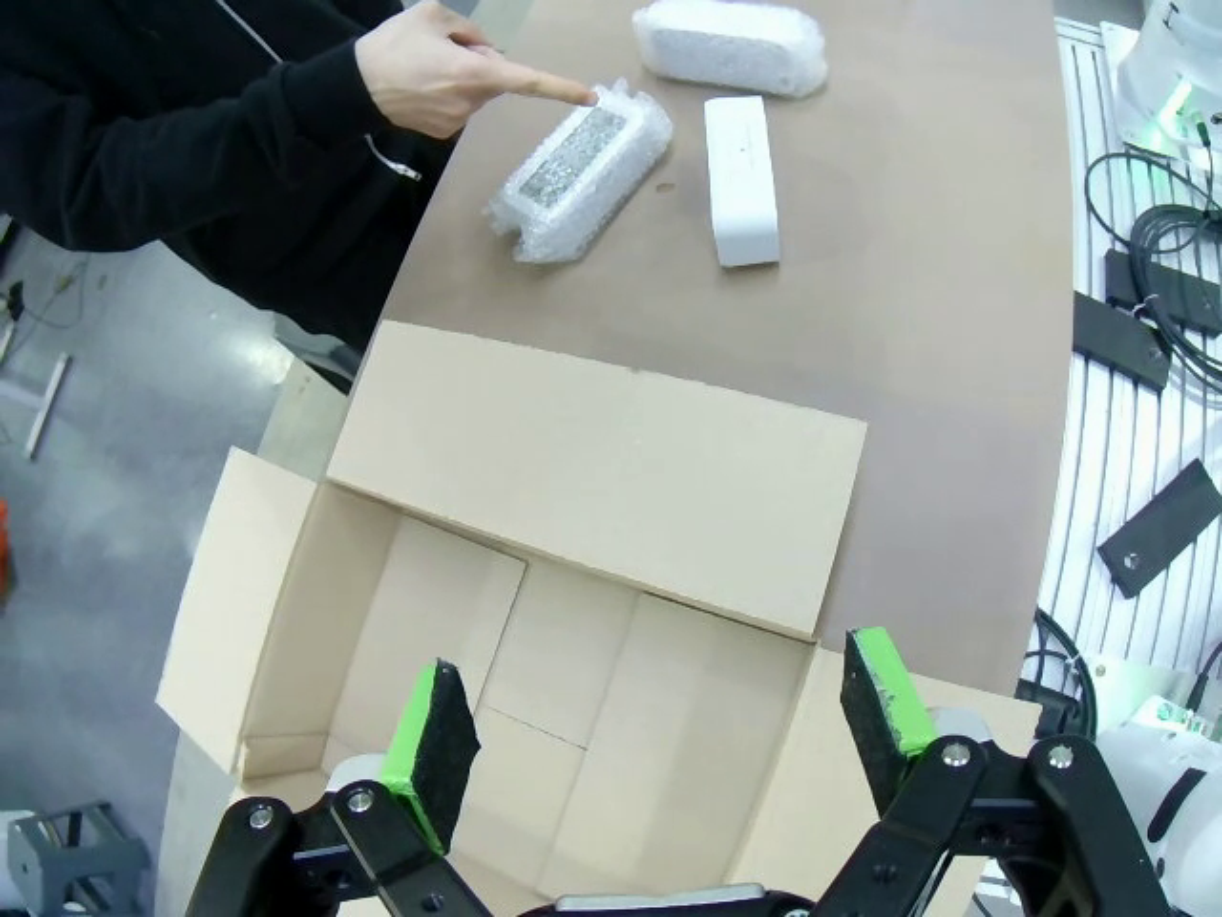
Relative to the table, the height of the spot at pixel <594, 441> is 112 millimetres.
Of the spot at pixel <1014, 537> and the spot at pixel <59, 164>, the spot at pixel <59, 164> is higher.
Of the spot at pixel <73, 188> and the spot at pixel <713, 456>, the spot at pixel <73, 188> is higher.
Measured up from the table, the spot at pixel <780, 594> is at 110 millimetres.
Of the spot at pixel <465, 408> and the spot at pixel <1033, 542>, the spot at pixel <1033, 542> is lower.
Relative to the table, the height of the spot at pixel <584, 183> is 50 millimetres.
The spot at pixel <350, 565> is 48 millimetres above the table.
